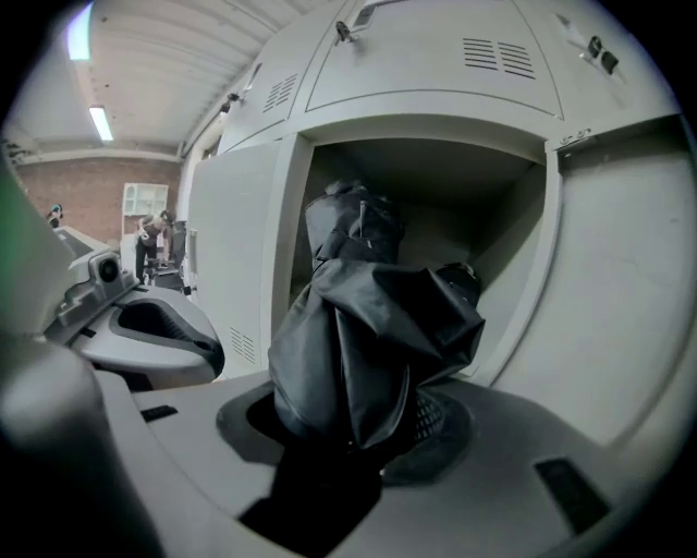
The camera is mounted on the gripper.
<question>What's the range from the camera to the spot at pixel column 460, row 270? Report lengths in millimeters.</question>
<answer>237 millimeters</answer>
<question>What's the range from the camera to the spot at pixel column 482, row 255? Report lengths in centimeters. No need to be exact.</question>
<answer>27 centimeters</answer>
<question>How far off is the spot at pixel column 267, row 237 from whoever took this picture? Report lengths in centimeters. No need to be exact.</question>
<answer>20 centimeters</answer>
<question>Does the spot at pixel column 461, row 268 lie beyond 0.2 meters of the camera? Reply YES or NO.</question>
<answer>YES</answer>
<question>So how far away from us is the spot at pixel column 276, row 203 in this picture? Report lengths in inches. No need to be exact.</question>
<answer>7 inches</answer>
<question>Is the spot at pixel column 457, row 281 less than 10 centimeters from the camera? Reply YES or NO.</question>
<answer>NO</answer>
